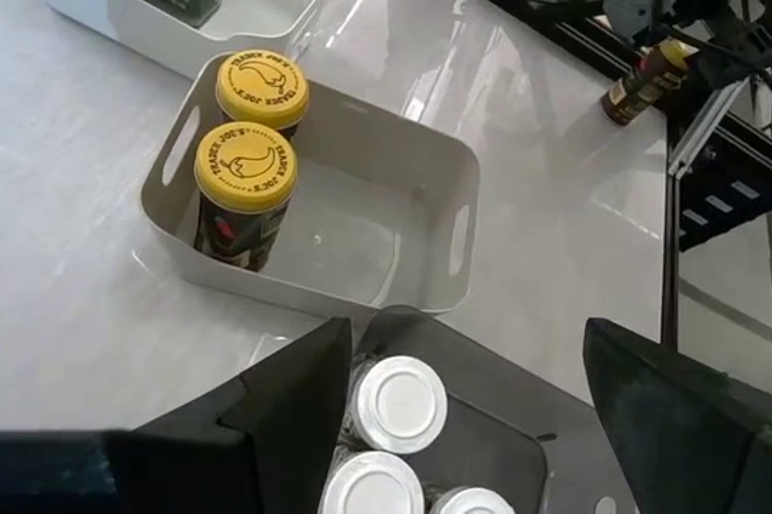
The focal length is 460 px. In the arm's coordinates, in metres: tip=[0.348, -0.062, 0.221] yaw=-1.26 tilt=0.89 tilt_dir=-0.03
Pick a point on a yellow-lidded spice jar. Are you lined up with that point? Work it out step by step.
Yellow-lidded spice jar: pixel (245, 156)
Spot straight below the gripper: (353, 415)
Gap right in the picture ≈ -0.067 m
Gap up in the picture ≈ 0.122 m
Picture right, in the arm's axes = (cos(yaw), sin(yaw)) = (cos(-1.26), sin(-1.26)) = (0.306, -0.952)
Picture up, in the arm's axes = (-sin(yaw), cos(yaw)) = (0.952, 0.306)
Move = gap right × picture right + gap up × picture up = -0.067 × (0.306, -0.952) + 0.122 × (0.952, 0.306) = (0.096, 0.101) m
Goal = tip + move = (0.348, -0.062) + (0.096, 0.101) = (0.444, 0.039) m
Distance to move = √(0.096² + 0.101²) = 0.139 m
Lined up (within 0.02 m)? 0.139 ≥ 0.02, so no
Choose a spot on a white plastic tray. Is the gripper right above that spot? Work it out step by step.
White plastic tray: pixel (372, 250)
Spot straight below the gripper: (353, 415)
Gap right in the picture ≈ 0.030 m
Gap up in the picture ≈ 0.143 m
Picture right, in the arm's axes = (cos(yaw), sin(yaw)) = (cos(-1.26), sin(-1.26)) = (0.306, -0.952)
Picture up, in the arm's axes = (-sin(yaw), cos(yaw)) = (0.952, 0.306)
Move = gap right × picture right + gap up × picture up = 0.030 × (0.306, -0.952) + 0.143 × (0.952, 0.306) = (0.145, 0.015) m
Goal = tip + move = (0.348, -0.062) + (0.145, 0.015) = (0.493, -0.047) m
Distance to move = √(0.145² + 0.015²) = 0.146 m
Lined up (within 0.02 m)? 0.146 ≥ 0.02, so no
